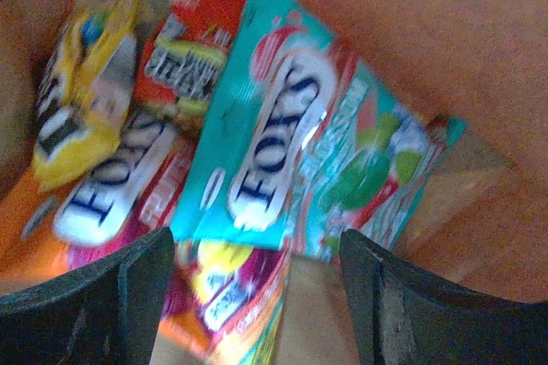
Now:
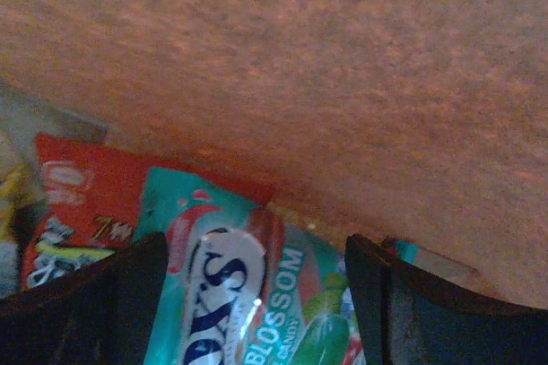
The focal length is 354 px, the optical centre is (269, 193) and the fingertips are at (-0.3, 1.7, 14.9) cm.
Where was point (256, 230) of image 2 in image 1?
[334, 56]
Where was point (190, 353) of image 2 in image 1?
[262, 145]
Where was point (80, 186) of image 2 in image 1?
out of view
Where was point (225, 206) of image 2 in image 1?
[312, 30]
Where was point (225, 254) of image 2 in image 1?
[305, 70]
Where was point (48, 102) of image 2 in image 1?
out of view
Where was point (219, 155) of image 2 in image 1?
out of view
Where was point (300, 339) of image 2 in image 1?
[348, 161]
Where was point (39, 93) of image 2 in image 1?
out of view
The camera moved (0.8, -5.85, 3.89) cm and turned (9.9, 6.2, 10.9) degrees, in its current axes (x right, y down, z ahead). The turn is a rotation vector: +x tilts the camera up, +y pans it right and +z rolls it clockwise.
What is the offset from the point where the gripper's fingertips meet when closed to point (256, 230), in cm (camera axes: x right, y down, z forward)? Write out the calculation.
In image 1: (334, 56)
Lens distortion: small
Without the rotation = (334, 56) rotated by (-9.9, -6.2, -10.9) degrees = (273, 118)
Parallax in y = 118 − 230 = -112 px
Pixels from centre = 118 − 193 = -75 px
Depth = (focal length × move down − pixels from centre × move ahead) / parallax = (354 × (-5.85) − (-75) × 3.89) / (-112) = (-2070.9 − (-291.75)) / (-112) = -1779.15 / (-112) = 15.9 cm
Right of the camera = (x − centre x) × depth / focal length = (256 − 269) × 15.9 / 354 = -0.6 cm
Down from the camera = (y − centre y) × depth / focal length = (230 − 193) × 15.9 / 354 = 1.7 cm
Offset = (right, down, depth) − fingertips = (-0.6, 1.7, 15.9) − (-0.3, 1.7, 14.9) = (-0.3, 0.0, 1.0) cm
Between the fingers? maybe
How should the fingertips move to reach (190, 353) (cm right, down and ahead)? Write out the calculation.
In image 1: (262, 145)
Lens distortion: small
Without the rotation = (262, 145) rotated by (-9.9, -6.2, -10.9) degrees = (221, 212)
Parallax in y = 212 − 353 = -141 px
Pixels from centre = 212 − 193 = 19 px
Depth = (focal length × move down − pixels from centre × move ahead) / parallax = (354 × (-5.85) − 19 × 3.89) / (-141) = (-2070.9 − 73.91) / (-141) = -2144.81 / (-141) = 15.2 cm
Right of the camera = (x − centre x) × depth / focal length = (190 − 269) × 15.2 / 354 = -3.4 cm
Down from the camera = (y − centre y) × depth / focal length = (353 − 193) × 15.2 / 354 = 6.9 cm
Offset = (right, down, depth) − fingertips = (-3.4, 6.9, 15.2) − (-0.3, 1.7, 14.9) = (-3.1, 5.2, 0.3) cm
Between the fingers? no
